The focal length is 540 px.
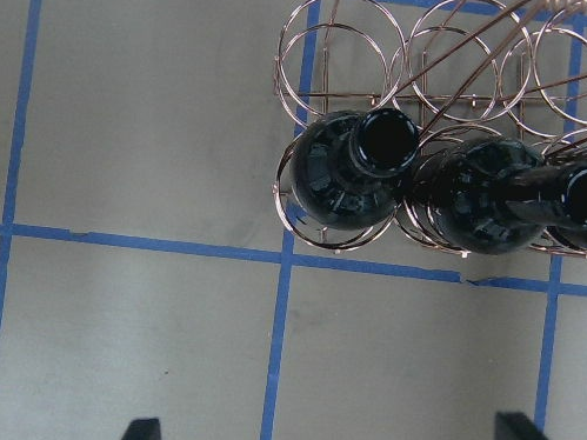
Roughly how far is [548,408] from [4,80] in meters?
0.560

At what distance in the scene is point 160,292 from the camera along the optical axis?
47.4 cm

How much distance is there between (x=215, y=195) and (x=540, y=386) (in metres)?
0.333

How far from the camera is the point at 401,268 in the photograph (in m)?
0.480

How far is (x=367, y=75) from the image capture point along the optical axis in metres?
0.482

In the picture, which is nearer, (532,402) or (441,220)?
(441,220)

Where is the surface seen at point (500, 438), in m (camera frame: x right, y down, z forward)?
(0.054, 0.057, 0.141)

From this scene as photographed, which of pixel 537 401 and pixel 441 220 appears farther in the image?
pixel 537 401

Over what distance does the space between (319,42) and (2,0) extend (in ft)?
0.919

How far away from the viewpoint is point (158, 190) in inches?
18.71

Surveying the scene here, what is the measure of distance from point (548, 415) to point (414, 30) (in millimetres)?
357

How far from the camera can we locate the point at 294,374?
47.7cm

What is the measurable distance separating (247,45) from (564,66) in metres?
0.283

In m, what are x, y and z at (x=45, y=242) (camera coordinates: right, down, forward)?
(-0.216, 0.020, 0.472)

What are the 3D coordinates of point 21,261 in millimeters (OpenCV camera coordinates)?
(-237, 36, 471)

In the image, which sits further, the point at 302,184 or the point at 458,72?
the point at 458,72

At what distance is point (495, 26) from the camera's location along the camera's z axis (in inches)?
19.11

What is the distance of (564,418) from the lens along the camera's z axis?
0.482 metres

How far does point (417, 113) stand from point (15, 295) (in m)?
0.386

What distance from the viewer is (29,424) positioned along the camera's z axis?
1.539 feet

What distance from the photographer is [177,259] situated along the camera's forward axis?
0.475 meters
